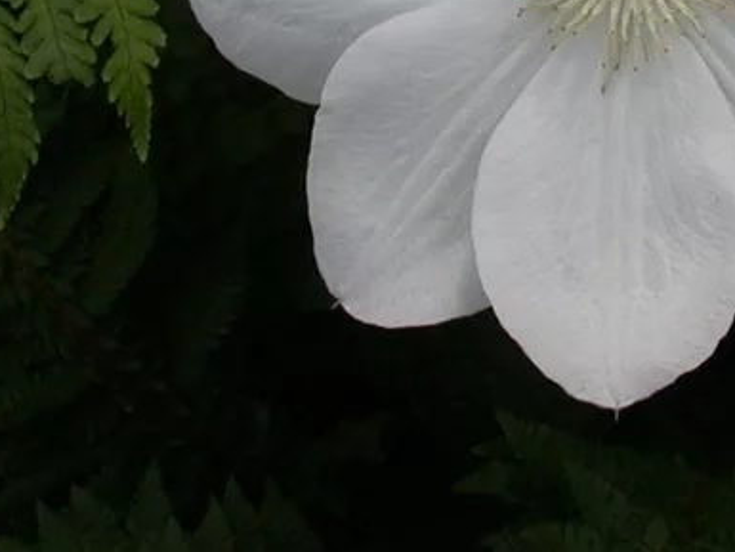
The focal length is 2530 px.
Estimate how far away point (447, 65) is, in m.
0.41
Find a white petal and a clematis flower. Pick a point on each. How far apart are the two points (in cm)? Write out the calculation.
White petal: pixel (617, 220), depth ≈ 40.1 cm
Clematis flower: pixel (621, 16), depth ≈ 41.5 cm
Difference across the image ≈ 3.2 cm
Depth difference = 41.5 − 40.1 = 1.4 cm
Distance = √(difference across the image² + depth difference²) = √(3.2² + 1.4²) = 3.5 cm
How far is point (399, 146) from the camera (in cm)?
40.8
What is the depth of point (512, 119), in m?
0.41
